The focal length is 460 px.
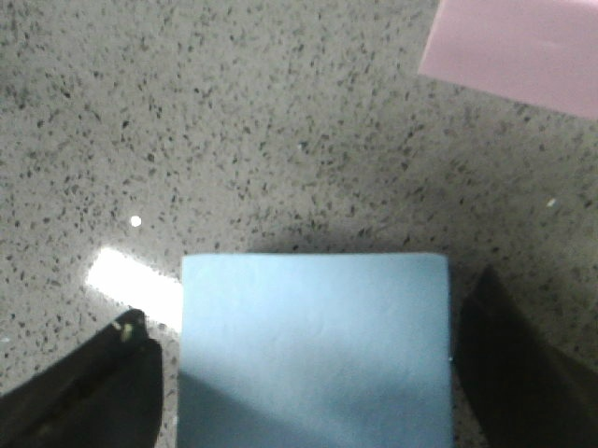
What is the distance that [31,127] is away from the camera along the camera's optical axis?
6.91 inches

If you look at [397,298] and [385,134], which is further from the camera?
[385,134]

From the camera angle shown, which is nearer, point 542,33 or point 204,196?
point 542,33

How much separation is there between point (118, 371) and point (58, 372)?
13 mm

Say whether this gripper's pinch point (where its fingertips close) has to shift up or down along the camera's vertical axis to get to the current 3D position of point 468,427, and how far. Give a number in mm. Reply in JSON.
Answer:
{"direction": "down", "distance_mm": 38}

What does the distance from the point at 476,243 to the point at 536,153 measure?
1.47 inches

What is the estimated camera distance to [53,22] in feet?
0.590

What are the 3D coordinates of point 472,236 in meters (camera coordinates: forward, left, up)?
(0.157, -0.060, -0.008)

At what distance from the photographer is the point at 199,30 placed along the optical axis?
0.174 metres

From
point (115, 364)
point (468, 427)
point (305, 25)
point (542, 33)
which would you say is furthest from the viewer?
point (305, 25)

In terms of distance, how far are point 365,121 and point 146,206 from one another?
85 mm

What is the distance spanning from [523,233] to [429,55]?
0.067 m

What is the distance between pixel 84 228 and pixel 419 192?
0.121 meters

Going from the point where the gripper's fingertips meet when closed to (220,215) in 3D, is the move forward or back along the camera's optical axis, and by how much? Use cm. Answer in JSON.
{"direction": "forward", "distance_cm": 4.9}

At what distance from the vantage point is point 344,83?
16.7cm

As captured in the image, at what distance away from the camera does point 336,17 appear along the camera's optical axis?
170mm

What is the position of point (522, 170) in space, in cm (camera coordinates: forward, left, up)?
(15.8, -7.8, 1.5)

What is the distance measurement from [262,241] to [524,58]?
0.328ft

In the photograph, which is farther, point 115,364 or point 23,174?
point 23,174

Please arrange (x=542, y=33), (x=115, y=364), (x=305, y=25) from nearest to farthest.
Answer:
1. (x=115, y=364)
2. (x=542, y=33)
3. (x=305, y=25)

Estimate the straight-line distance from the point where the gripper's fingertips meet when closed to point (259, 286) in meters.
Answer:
0.024

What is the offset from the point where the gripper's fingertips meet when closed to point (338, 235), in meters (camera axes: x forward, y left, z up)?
(0.045, -0.012, 0.024)

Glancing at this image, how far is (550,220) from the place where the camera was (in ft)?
0.511

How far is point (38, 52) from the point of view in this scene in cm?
17.9

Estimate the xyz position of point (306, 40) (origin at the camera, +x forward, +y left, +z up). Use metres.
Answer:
(0.170, -0.004, 0.064)

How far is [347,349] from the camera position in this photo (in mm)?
98

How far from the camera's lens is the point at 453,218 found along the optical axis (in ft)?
0.520
